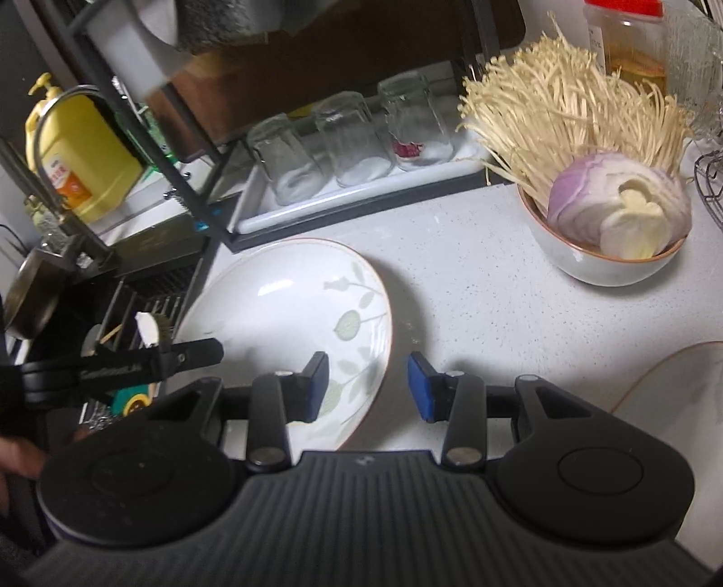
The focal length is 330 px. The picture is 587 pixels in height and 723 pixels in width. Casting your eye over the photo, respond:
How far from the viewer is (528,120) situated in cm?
16.7

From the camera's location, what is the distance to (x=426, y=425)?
186mm

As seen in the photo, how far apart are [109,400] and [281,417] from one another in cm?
48.6

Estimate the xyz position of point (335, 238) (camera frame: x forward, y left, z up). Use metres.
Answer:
(0.310, 0.029, 0.037)

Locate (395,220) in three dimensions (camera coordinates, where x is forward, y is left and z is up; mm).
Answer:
(297, -26, 52)

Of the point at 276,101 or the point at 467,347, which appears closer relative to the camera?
the point at 467,347

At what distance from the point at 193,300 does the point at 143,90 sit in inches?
8.72

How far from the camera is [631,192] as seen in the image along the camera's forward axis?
12.3cm

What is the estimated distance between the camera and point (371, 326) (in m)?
0.215

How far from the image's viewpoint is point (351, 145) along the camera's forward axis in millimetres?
329

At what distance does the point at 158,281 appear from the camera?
17.59 inches

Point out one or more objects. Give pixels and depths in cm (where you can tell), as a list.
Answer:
- yellow bottle (68, 149)
- bowl (588, 257): 14.8 cm

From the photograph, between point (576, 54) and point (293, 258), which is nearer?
point (576, 54)

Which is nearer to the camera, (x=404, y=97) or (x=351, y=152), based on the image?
(x=404, y=97)

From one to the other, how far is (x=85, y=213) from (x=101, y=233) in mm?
96

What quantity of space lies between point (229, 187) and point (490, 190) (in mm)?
357

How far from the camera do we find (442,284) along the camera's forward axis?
0.242 meters

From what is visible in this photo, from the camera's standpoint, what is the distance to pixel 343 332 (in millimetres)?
235
